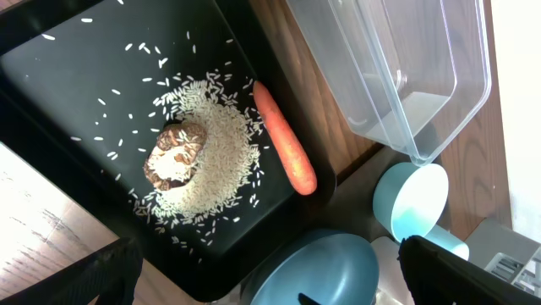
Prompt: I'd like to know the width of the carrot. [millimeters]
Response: 22

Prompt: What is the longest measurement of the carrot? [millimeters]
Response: 130

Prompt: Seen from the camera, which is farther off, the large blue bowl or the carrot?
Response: large blue bowl

